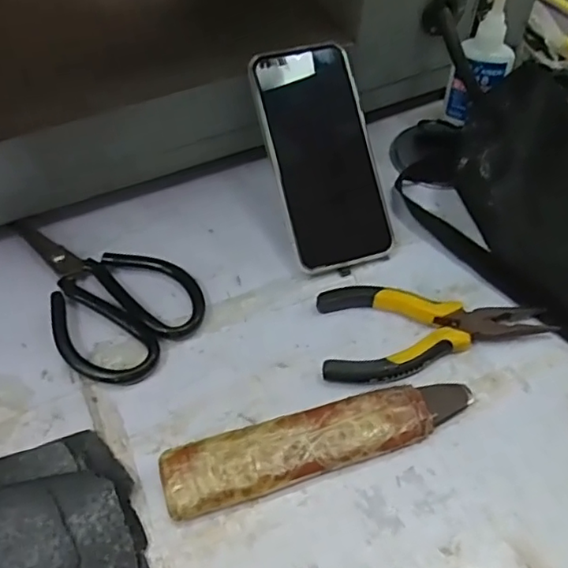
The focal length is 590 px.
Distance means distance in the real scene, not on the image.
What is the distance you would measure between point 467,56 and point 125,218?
0.31 meters

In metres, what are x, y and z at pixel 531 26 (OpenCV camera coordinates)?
(0.236, -0.246, 0.560)

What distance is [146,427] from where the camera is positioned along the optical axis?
1.193 feet

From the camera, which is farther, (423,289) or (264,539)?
(423,289)

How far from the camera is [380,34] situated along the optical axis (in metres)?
0.46

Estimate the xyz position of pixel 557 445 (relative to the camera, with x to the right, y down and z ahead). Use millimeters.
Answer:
(165, 97, 353)

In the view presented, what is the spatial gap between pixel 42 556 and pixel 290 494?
0.441 feet

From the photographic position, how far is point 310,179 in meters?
0.43

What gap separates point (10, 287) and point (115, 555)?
212mm

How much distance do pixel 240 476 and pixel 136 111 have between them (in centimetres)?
26.6

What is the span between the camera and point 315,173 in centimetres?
43.5

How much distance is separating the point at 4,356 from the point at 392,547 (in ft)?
0.90

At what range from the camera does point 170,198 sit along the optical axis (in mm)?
485

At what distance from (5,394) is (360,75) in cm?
35.4

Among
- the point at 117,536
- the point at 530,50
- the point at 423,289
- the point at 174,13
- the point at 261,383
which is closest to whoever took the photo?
the point at 117,536

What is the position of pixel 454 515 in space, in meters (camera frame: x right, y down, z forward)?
(0.095, 0.130, 0.329)

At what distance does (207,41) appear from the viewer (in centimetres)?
46.6

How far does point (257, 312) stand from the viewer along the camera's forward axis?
16.41 inches

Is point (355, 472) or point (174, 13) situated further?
point (174, 13)

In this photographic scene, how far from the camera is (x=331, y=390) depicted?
1.217 ft

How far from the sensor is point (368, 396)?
0.36 meters

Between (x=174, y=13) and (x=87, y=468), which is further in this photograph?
(x=174, y=13)

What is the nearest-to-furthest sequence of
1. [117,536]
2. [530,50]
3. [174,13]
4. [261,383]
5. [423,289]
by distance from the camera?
[117,536] < [261,383] < [423,289] < [174,13] < [530,50]
